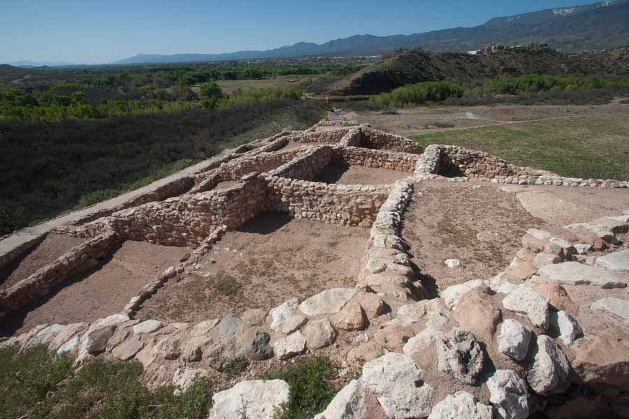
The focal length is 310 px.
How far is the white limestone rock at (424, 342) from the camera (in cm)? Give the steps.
Opposite edges: (403, 352), (438, 329)
Physical size ≈ 33.5 cm
Apparent size = √((438 − 403)² + (352 − 329)²) = 42 px
Distance = focal length × physical size / apparent size = 310 × 33.5 / 42 = 247.3 cm
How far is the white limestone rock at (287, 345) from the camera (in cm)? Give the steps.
Opposite edges: (274, 354), (306, 339)
Physical size ≈ 34.5 cm
Apparent size = √((306 − 274)² + (354 − 339)²) = 35 px
Distance = focal length × physical size / apparent size = 310 × 34.5 / 35 = 305.6 cm
